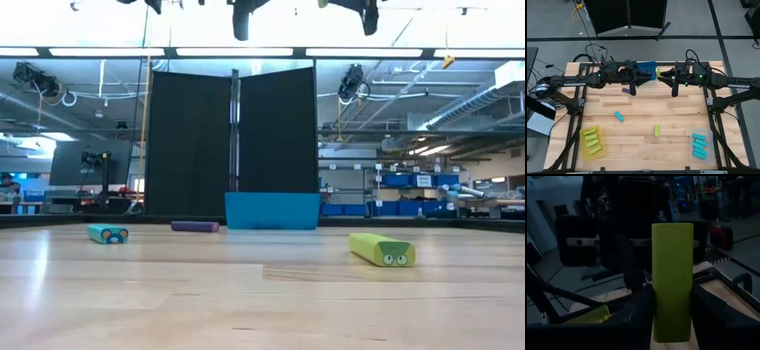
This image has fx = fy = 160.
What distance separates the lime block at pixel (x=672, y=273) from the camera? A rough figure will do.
Looks like 94 millimeters.

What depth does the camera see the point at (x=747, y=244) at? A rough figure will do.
I'd say 2737 millimeters.

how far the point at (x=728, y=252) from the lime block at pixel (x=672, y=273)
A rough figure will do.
Somewhere around 2968 millimeters.

